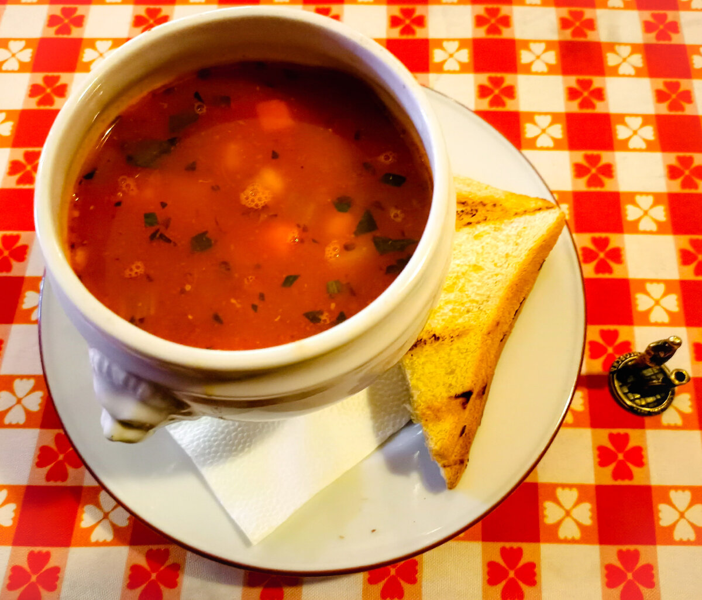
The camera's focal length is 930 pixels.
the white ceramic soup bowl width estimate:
11.7cm
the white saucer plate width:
17.1cm
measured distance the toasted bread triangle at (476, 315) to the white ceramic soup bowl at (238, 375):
12.0cm
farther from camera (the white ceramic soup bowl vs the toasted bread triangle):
The toasted bread triangle
